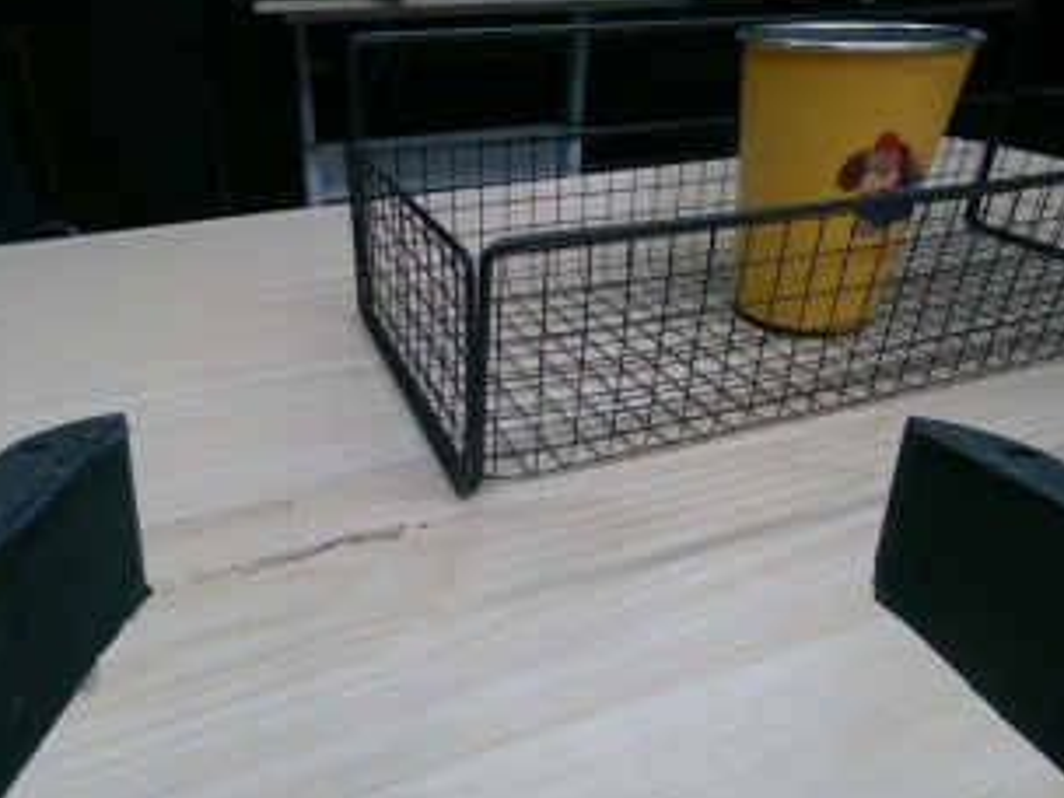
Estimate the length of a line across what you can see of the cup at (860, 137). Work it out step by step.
Physical size ~ 12.7 cm
Edge pixels: (857, 324), (862, 23)
Size in pixels = sqrt((862 - 857)**2 + (324 - 23)**2) = 301 px
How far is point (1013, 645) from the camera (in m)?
0.07
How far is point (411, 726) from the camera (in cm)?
16.7
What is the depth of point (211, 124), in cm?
150.1
